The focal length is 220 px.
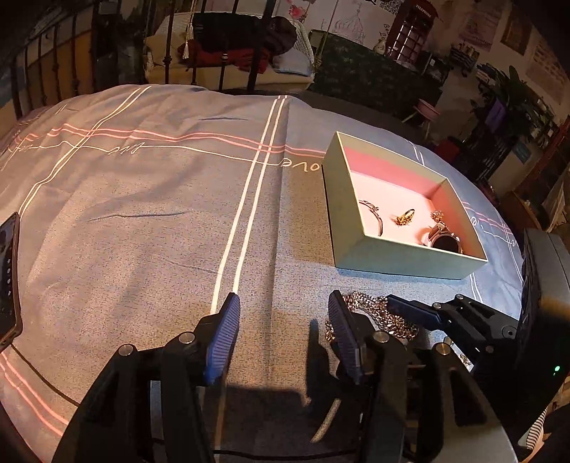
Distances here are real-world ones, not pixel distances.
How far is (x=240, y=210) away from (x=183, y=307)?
0.108m

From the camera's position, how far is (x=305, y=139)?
1.004 feet

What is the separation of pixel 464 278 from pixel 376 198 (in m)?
0.171

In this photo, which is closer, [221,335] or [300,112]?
[221,335]

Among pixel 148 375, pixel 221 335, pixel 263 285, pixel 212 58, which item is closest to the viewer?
pixel 148 375

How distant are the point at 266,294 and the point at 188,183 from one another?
0.143 meters

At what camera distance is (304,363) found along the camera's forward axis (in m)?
0.132

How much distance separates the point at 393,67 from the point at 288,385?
9.736ft

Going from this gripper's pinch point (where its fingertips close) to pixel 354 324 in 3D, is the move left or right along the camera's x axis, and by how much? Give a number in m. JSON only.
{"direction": "right", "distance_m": 0.031}

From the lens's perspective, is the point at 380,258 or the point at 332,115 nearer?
the point at 380,258

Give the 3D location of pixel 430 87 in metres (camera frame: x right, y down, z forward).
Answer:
(1.990, -2.084, 1.932)

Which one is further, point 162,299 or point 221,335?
point 162,299

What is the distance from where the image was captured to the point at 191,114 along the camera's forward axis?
0.976 feet

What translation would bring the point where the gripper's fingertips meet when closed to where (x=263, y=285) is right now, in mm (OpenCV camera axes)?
(-16, 0, 34)

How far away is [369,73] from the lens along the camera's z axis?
5.959 ft

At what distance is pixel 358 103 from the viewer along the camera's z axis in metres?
2.124

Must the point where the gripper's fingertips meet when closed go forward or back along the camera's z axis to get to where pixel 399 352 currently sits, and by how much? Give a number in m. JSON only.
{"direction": "back", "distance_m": 0.064}

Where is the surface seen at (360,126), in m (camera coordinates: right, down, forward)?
(0.162, -0.245, 0.406)

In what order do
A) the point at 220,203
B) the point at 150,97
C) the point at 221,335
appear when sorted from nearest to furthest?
the point at 221,335 < the point at 220,203 < the point at 150,97

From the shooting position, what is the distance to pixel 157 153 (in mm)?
229

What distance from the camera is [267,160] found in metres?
0.264

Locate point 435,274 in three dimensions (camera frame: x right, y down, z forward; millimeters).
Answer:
(165, 37, 198)

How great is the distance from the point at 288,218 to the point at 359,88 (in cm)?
262.7

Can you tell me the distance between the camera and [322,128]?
1.110 feet

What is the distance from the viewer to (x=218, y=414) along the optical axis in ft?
0.326

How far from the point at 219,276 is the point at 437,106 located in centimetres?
361.5

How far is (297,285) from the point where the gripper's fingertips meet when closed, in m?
0.037
